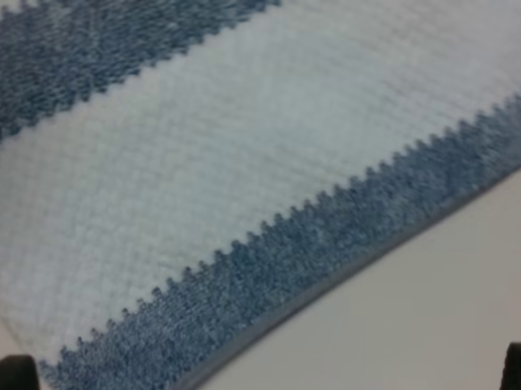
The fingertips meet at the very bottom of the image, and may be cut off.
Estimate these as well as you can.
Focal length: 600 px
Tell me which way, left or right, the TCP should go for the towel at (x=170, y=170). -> left
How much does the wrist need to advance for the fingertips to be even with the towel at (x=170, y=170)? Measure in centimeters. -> roughly 17.0 centimeters
